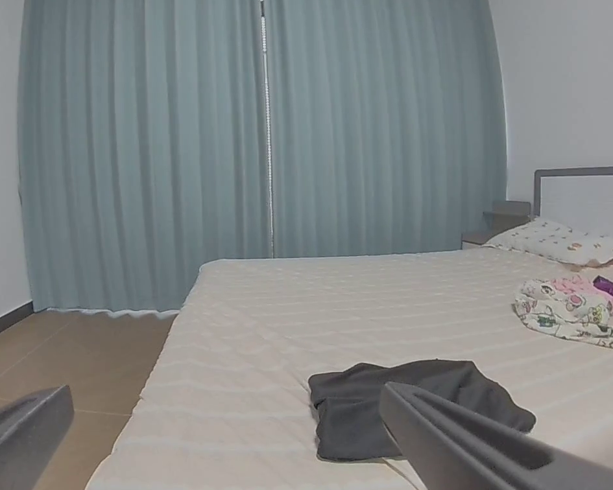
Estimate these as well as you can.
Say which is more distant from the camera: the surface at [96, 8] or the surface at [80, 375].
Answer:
The surface at [96, 8].
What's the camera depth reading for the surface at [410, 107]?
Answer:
Approx. 209 cm.
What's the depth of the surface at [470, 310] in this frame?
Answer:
Approx. 96 cm.
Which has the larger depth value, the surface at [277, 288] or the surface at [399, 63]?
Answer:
The surface at [399, 63].
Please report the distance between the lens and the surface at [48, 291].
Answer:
Approx. 185 cm.
